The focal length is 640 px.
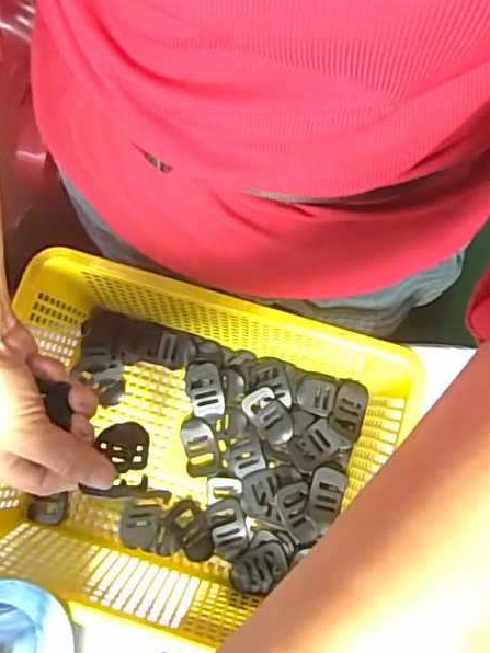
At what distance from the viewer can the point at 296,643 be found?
16.5cm

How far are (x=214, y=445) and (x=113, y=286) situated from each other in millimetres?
139

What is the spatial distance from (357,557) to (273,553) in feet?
0.996

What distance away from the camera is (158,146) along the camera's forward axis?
30.0 centimetres

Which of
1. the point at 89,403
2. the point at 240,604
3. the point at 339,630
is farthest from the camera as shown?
the point at 240,604

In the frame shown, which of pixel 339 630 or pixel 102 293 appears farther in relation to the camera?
pixel 102 293

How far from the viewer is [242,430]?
475mm

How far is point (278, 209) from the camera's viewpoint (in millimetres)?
320

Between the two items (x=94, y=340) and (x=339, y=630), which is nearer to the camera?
(x=339, y=630)

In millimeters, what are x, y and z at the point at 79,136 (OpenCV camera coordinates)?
(-91, -106, 349)

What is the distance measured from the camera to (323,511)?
45.3cm

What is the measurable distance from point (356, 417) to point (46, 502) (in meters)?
0.235

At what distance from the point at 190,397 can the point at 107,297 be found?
0.310 ft

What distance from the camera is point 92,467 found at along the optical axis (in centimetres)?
35.5

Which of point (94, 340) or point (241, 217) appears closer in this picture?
point (241, 217)

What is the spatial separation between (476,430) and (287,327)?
0.784 ft

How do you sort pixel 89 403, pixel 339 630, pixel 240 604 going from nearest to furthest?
1. pixel 339 630
2. pixel 89 403
3. pixel 240 604

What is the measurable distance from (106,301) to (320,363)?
162mm

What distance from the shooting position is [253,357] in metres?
0.483

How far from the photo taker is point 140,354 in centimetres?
48.2

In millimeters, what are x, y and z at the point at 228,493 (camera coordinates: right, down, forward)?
(-11, 120, 472)

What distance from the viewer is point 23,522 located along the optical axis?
47.5cm

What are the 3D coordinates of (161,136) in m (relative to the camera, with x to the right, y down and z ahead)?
(-0.039, -0.089, 0.293)
